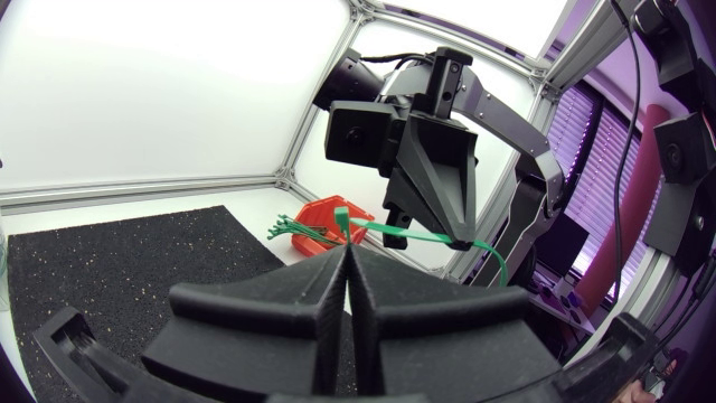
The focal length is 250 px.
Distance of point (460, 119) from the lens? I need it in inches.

29.0 in

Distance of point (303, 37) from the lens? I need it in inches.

28.4 in

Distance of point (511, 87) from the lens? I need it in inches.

25.6 in

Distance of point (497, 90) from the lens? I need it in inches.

26.5 in

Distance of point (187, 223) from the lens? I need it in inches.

19.3 in

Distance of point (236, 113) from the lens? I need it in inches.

26.8 in

